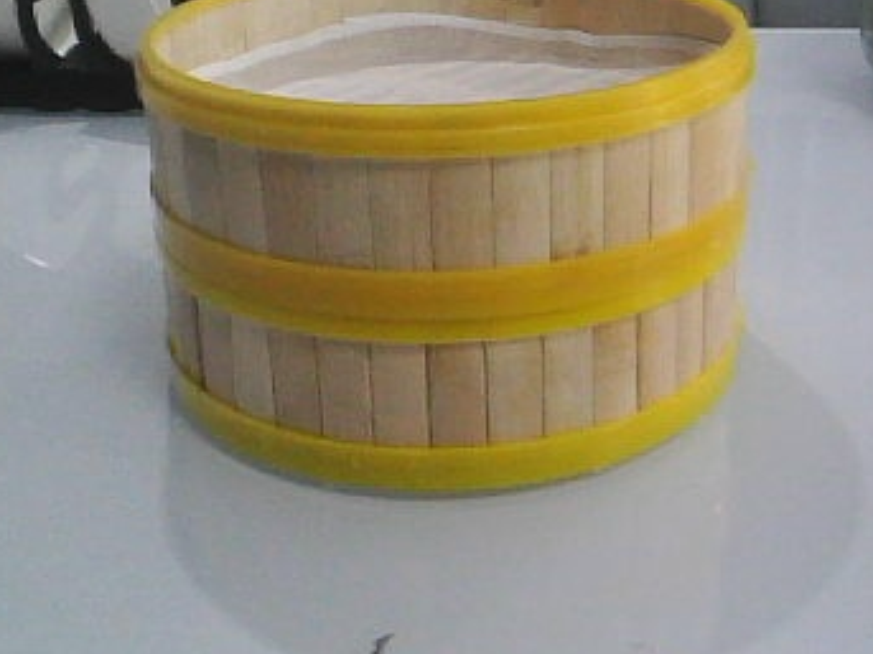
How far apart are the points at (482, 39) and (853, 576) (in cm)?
29.6
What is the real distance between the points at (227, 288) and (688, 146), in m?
0.153
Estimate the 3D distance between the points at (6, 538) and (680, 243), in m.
0.230
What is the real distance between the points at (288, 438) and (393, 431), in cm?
3.7
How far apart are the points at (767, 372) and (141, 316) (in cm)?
25.9
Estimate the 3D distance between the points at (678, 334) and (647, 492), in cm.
5.3
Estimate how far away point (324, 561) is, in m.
0.377
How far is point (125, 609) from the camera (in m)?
0.356
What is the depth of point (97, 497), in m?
0.407
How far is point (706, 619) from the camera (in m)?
0.353
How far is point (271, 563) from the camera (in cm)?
37.5
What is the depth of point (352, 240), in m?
0.372
